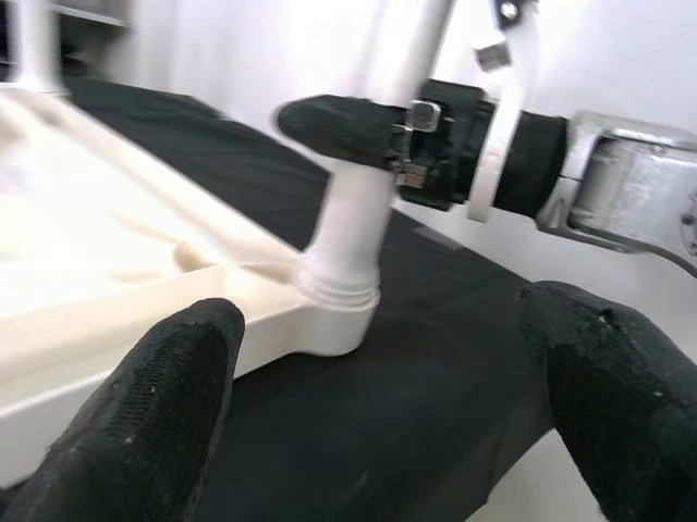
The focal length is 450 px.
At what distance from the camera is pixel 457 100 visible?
0.192 m

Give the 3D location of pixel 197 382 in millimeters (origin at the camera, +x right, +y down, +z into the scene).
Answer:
(-25, 19, 74)

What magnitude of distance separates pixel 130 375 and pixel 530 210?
180mm

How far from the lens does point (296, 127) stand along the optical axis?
0.659ft

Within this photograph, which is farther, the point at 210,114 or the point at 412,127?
the point at 210,114

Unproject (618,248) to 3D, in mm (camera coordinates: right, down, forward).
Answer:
(110, -7, 185)

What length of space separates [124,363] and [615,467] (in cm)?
7.8

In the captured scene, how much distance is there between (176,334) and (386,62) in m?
0.163

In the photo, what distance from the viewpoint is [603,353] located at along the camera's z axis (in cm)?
7.2

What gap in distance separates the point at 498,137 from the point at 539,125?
19mm

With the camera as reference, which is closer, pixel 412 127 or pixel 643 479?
pixel 643 479

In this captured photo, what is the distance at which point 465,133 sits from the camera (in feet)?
0.635

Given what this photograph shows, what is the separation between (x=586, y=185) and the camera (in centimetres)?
18.2

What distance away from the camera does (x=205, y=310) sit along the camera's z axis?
87 mm

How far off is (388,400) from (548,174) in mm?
149

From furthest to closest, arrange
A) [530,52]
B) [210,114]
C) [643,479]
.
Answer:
[210,114], [530,52], [643,479]

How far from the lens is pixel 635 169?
6.72 inches

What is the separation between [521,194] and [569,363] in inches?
5.23

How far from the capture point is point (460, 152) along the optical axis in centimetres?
19.6

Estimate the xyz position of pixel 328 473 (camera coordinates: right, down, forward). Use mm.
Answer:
(-11, 92, 199)

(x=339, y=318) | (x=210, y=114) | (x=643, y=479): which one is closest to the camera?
(x=643, y=479)

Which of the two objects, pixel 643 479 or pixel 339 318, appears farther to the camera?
pixel 339 318

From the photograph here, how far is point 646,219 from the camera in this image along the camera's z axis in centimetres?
17.2
